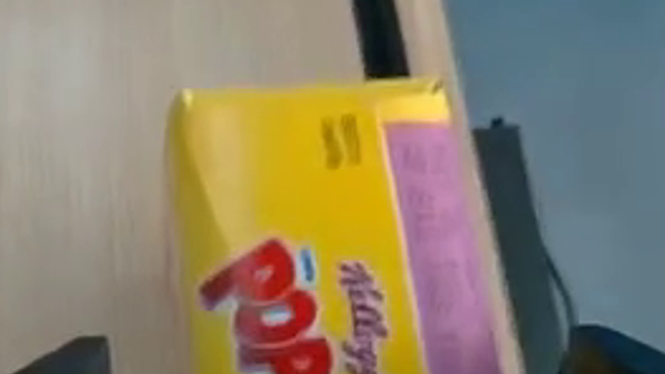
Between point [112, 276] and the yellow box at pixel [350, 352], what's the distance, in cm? 13.4 cm
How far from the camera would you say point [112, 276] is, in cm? 22.4 cm
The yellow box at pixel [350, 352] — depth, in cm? 10.6 cm
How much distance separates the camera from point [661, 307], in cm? 128.4 cm
